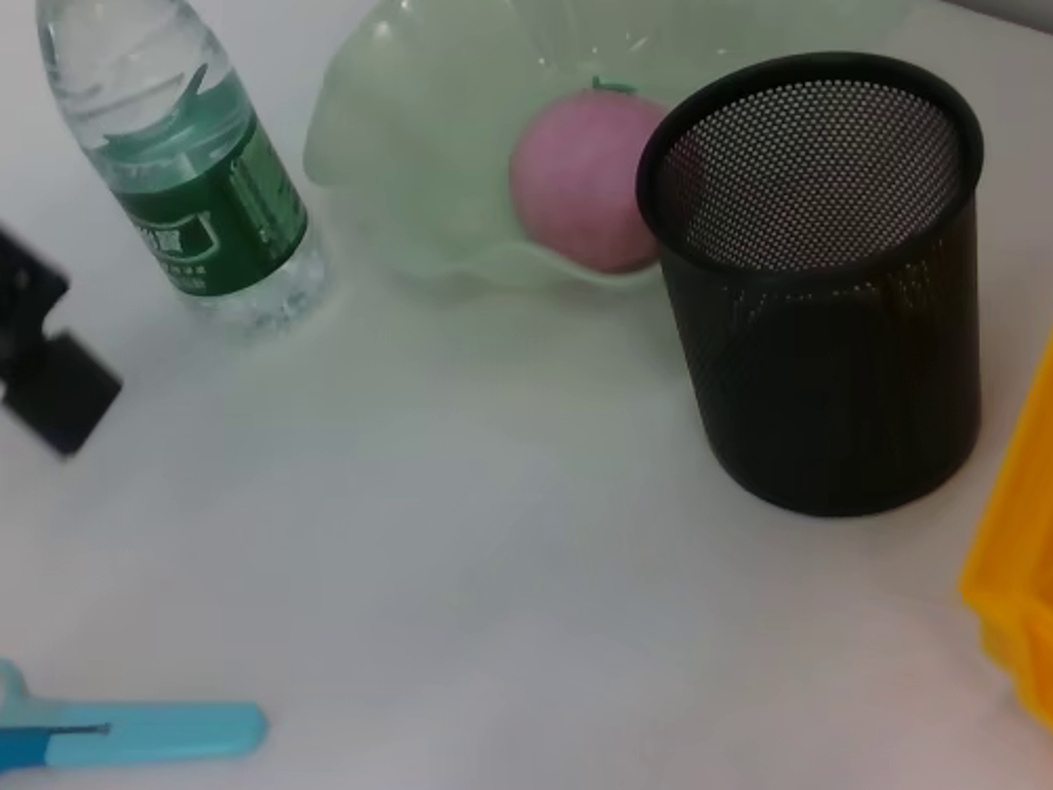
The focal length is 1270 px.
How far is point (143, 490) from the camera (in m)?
0.454
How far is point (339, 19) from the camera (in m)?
0.636
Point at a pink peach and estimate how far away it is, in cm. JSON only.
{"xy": [576, 177], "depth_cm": 42.0}
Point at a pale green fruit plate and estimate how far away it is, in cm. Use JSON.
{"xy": [446, 38], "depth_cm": 52.8}
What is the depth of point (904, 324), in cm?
31.1
